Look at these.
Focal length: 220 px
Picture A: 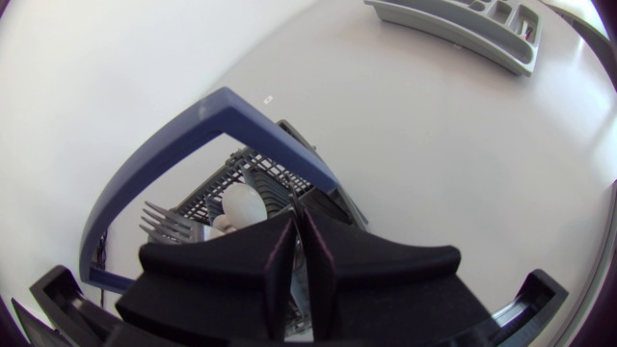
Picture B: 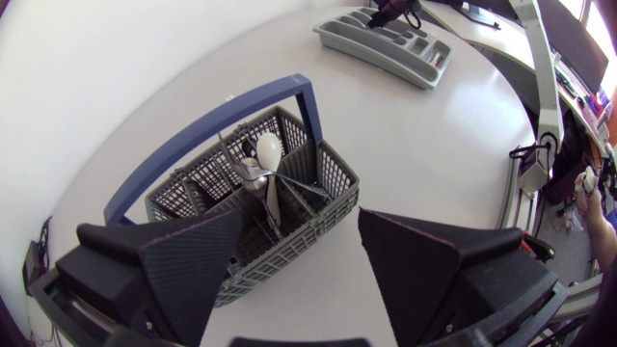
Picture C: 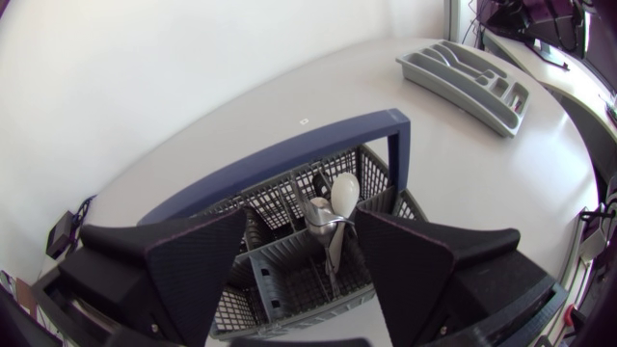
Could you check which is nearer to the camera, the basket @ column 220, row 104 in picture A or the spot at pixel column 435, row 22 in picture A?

Should be the basket @ column 220, row 104 in picture A.

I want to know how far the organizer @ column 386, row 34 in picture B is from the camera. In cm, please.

The depth is 58.0 cm.

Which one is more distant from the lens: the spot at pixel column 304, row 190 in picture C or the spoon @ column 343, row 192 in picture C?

the spot at pixel column 304, row 190 in picture C

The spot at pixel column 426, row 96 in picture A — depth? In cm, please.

It's 26.1 cm away.

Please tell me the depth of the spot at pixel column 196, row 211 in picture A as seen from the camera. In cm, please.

Close to 20.8 cm.

